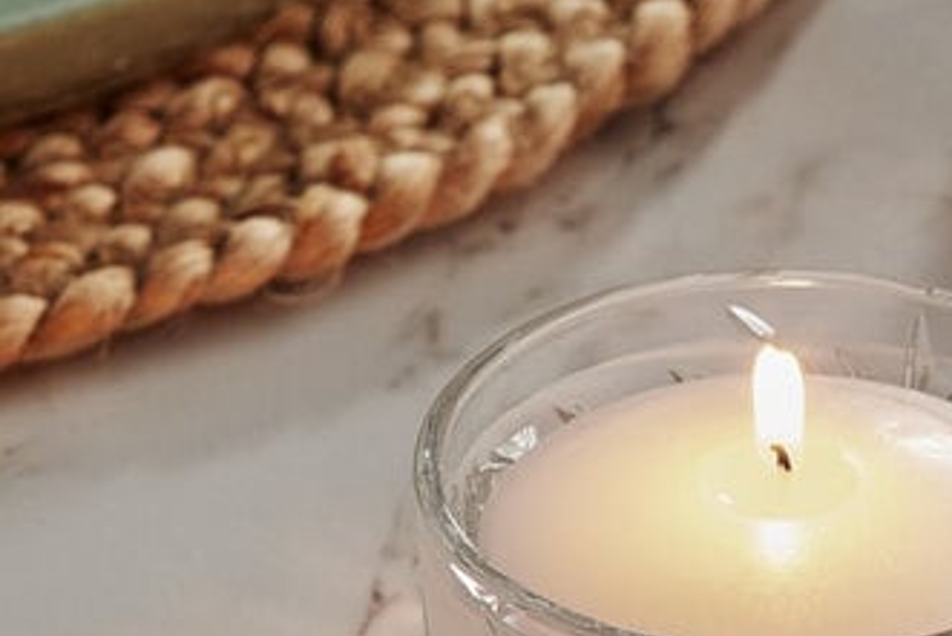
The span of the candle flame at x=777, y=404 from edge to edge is 6 mm.
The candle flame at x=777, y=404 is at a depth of 666 mm.
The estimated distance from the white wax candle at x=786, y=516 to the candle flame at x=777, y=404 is 20 mm.
